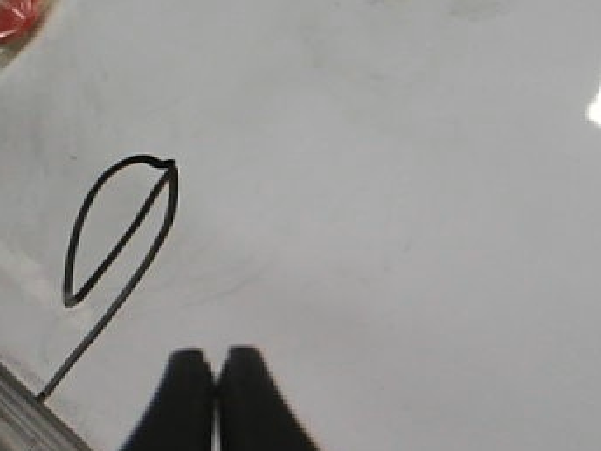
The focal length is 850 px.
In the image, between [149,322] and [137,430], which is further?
[149,322]

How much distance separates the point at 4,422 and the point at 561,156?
0.613 ft

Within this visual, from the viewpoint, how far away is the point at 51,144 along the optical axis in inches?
11.88

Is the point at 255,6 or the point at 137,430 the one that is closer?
the point at 137,430

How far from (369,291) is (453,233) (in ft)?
0.10

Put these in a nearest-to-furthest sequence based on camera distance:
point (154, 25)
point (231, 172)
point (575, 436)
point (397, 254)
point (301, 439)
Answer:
point (301, 439) → point (575, 436) → point (397, 254) → point (231, 172) → point (154, 25)

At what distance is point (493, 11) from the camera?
274 millimetres

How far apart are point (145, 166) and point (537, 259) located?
5.07 inches

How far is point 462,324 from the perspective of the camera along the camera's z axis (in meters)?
0.25

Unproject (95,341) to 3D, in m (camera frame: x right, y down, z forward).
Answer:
(-0.066, 0.038, 0.275)

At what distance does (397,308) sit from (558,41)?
9.5 centimetres

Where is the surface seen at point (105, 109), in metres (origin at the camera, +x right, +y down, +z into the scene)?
(-0.070, -0.042, 0.301)

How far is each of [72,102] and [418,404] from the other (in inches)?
6.35

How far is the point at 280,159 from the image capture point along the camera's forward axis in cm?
27.7

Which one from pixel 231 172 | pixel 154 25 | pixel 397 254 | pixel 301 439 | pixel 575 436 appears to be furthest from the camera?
pixel 154 25

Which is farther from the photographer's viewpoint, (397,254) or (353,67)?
(353,67)

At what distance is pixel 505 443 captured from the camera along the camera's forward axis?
9.27 inches

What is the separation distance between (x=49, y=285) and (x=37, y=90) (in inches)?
3.04

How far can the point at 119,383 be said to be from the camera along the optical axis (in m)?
0.27

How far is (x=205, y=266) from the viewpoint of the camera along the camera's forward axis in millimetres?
272

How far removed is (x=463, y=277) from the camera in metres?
0.25

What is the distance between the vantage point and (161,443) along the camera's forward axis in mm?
87

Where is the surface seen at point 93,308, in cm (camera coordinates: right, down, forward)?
(-6.8, 2.7, 27.8)
